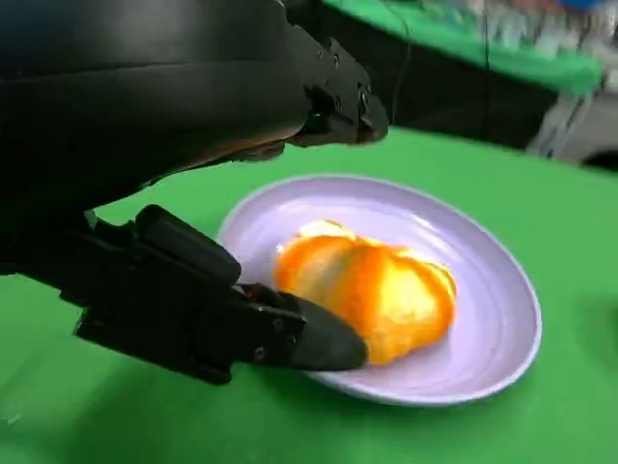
Query: what's the gap in depth from the bread seen at (x=372, y=290) to the spot at (x=545, y=206)
Result: Around 21.9 centimeters deeper.
Query: how about the spot at (x=371, y=330), is it farther than 9 centimeters from the camera
Return a boolean.
Result: True
Query: How far back from the lens is the spot at (x=120, y=358)?
Result: Roughly 17.9 centimeters.
Query: Tell me the distance from the viewpoint to the spot at (x=141, y=275).
Result: Approximately 8.3 centimeters.
Query: Estimate depth: the spot at (x=30, y=337).
Result: I'd say 17.9 centimeters.
Query: How far away from the viewer does the spot at (x=117, y=337) sit?
Result: 8.3 centimeters from the camera.
